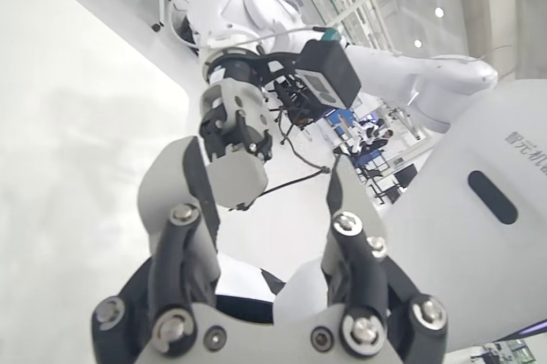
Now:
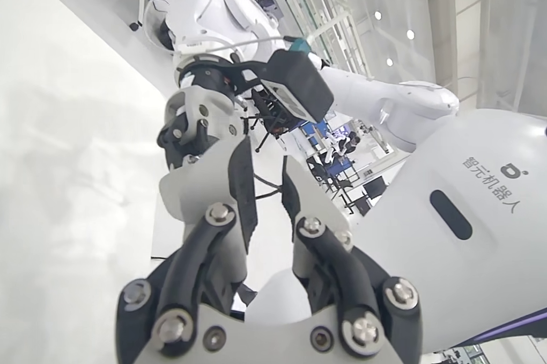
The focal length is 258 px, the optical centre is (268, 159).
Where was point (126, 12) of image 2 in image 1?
[148, 14]
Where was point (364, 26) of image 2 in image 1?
[389, 8]
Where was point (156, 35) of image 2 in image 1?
[178, 34]
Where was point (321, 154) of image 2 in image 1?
[348, 144]
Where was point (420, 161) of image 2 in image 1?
[455, 140]
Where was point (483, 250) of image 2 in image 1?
[531, 234]
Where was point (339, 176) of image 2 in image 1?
[368, 165]
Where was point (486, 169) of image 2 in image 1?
[532, 145]
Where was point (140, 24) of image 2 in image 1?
[161, 25]
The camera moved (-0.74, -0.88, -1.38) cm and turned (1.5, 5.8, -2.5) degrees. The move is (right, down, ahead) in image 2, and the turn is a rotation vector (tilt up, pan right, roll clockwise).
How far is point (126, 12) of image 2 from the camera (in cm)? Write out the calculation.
Match in image 1: (148, 14)
Lens distortion: too large to triangulate
Depth ≈ 208.5 cm
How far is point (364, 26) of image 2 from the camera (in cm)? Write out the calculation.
Match in image 1: (389, 8)
Lens distortion: small
With the camera's turn undone = (389, 8) rotated by (-1.5, -5.8, 2.5) degrees = (363, 27)
Disparity in x = 363 - 364 = -1 px, too small to triangulate
Depth ≈ 561.8 cm
